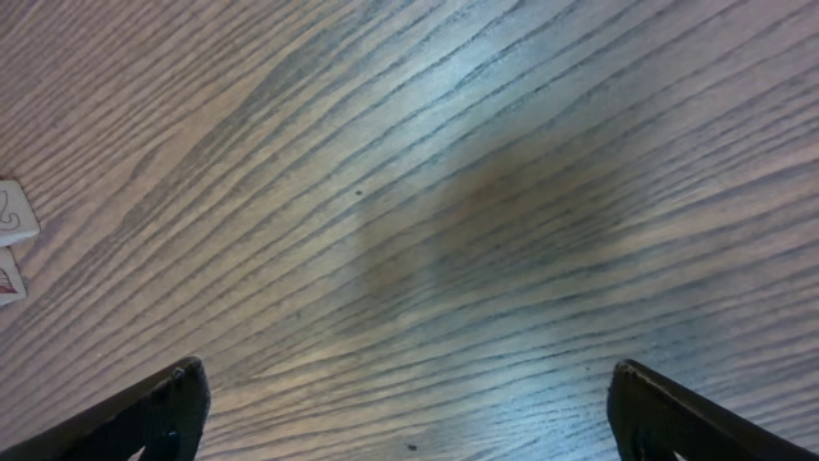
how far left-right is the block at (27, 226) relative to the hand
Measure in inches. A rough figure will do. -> left 8 in
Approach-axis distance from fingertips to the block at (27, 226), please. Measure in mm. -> 121 mm
